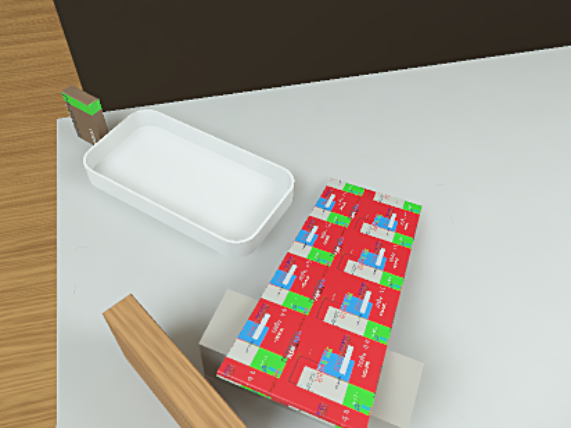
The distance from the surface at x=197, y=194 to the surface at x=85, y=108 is 0.12 m.
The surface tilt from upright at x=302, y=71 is 0 deg.
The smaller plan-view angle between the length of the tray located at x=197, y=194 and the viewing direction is 64 deg.
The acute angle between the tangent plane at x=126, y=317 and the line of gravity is 90 deg.
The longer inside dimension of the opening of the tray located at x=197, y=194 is 0.17 m.
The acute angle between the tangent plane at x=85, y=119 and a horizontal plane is 90 deg.
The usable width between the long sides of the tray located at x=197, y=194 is 0.09 m.
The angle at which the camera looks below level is 50 deg.
